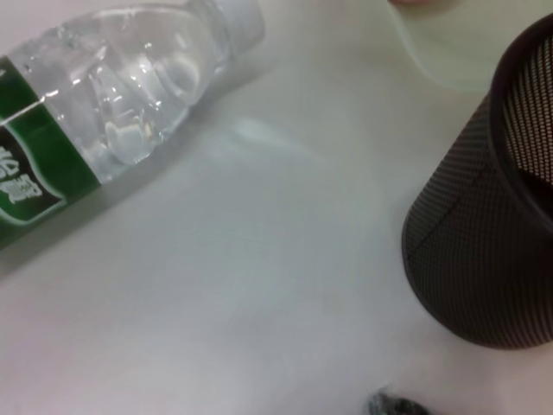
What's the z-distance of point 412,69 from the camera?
26.0 cm
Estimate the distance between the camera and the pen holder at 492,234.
14.2 cm
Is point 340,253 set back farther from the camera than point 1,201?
yes
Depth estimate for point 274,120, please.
24.8 cm
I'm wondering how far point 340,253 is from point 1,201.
13.0 cm
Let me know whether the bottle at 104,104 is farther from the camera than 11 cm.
yes
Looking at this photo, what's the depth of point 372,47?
26.6 cm
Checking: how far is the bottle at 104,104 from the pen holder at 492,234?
14.1 cm
